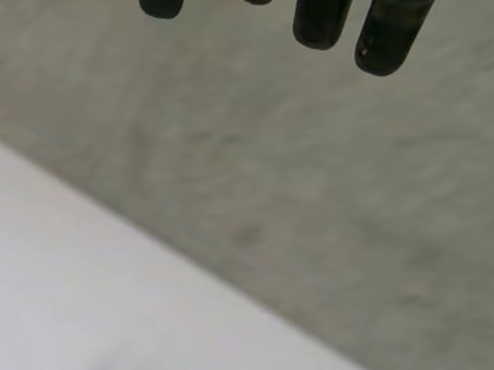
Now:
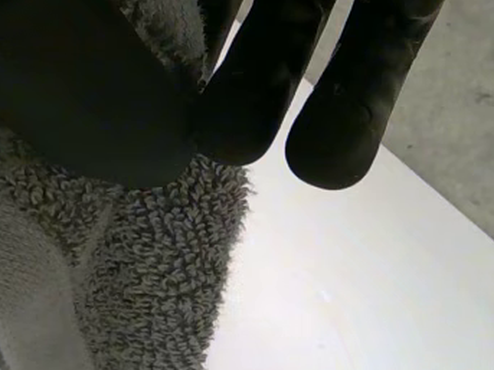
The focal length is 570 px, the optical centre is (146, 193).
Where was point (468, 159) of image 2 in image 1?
[414, 355]
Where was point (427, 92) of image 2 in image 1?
[362, 301]
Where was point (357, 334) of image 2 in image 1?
out of view
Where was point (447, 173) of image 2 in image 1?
out of view
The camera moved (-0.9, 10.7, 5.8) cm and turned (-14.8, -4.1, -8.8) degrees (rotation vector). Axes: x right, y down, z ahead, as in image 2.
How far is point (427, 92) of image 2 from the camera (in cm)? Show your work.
Match in image 1: (362, 301)
Lens distortion: small
With the camera's turn undone = (362, 301) rotated by (14.8, 4.1, 8.8) degrees = (396, 189)
Parallax in y = 189 - 92 = 97 px
Pixels from centre = 189 - 193 = -4 px
Depth = (focal length · move down - pixels from centre · move ahead) / parallax = (570 · 10.7 - (-4) · 5.8) / 97 = (6099 - (-23.2)) / 97 = 6122.2 / 97 = 63.1 cm
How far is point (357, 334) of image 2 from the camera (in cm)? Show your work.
Match in image 1: out of view, so can't triangulate
Depth by eye ≈ 34.8 cm
